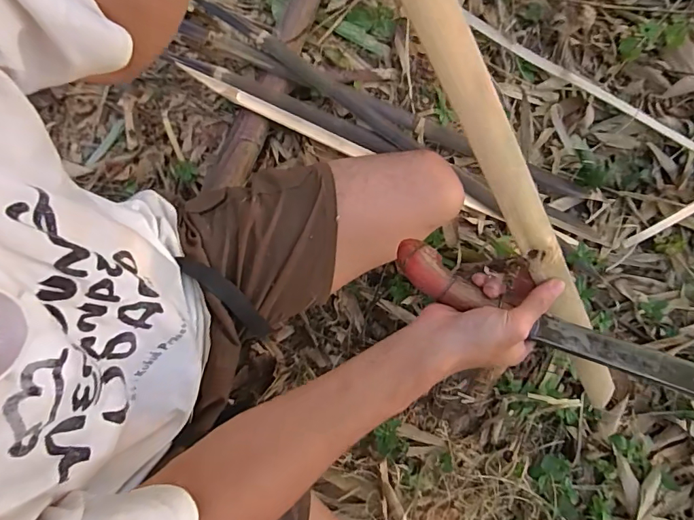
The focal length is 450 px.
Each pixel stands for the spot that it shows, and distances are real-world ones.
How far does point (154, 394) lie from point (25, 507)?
0.621 ft

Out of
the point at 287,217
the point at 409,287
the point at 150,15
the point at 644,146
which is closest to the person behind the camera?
the point at 150,15

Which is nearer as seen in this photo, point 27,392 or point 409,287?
point 27,392

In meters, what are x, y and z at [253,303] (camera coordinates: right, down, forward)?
(-0.109, 0.052, 0.556)

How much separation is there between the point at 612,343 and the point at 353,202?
31.1cm

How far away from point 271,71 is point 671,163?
901 millimetres

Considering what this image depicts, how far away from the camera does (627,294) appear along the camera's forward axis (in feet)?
3.01

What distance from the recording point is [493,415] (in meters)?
0.77

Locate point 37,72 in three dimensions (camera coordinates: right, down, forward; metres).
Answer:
(-0.204, -0.125, 0.324)

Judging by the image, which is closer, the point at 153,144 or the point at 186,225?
the point at 186,225

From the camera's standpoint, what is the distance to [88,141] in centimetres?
88.5

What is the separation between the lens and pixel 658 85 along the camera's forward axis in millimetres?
1027

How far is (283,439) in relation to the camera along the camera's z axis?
362mm

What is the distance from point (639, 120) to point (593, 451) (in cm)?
71.5

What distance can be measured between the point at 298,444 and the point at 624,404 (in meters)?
0.70

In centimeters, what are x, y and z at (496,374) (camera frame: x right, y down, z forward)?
(25.2, 19.3, 74.3)

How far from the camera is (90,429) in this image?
0.32 metres

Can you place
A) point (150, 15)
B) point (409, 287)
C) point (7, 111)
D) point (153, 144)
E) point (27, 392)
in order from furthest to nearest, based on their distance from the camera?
point (153, 144)
point (409, 287)
point (150, 15)
point (7, 111)
point (27, 392)

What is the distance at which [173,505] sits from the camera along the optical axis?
32.1cm

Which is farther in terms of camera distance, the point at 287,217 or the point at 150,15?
the point at 287,217

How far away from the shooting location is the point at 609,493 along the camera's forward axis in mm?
780

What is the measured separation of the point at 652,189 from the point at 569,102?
27.2 cm

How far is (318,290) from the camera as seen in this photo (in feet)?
1.88
